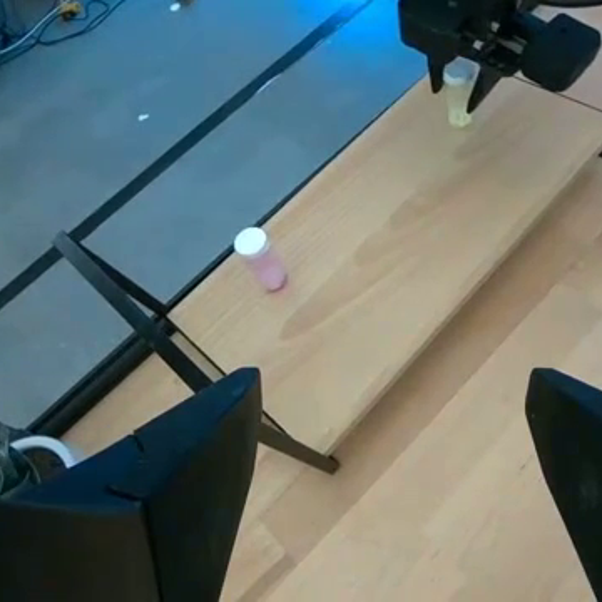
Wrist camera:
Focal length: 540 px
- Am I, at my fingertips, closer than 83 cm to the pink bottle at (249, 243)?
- Yep.
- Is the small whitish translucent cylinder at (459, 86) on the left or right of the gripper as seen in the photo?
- Easy: right.
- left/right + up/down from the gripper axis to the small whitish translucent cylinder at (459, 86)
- Shift 9.2 cm to the right and 7.6 cm up.
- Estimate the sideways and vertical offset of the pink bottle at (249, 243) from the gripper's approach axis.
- To center the pink bottle at (249, 243) on the tool axis, the gripper moves 8.5 cm to the left and 4.5 cm down.
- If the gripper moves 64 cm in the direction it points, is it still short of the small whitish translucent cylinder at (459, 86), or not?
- Nope.
